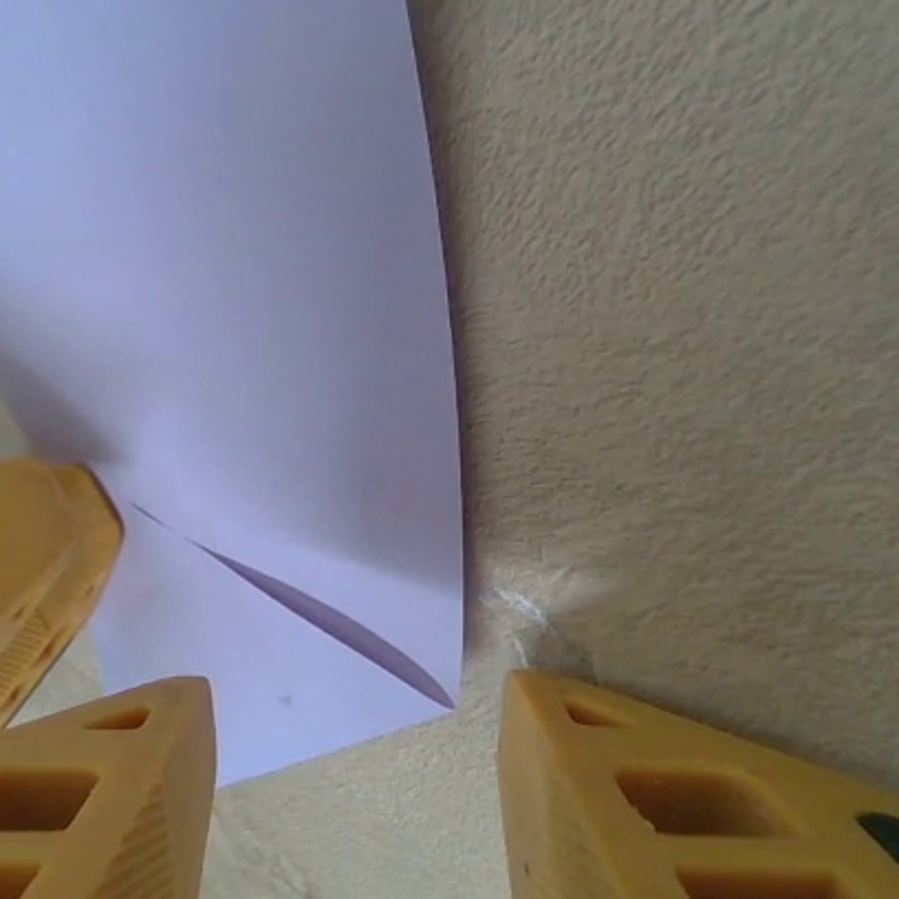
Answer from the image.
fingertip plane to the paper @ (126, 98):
33 mm
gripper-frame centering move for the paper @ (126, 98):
Left: 27 mm; up: 59 mm
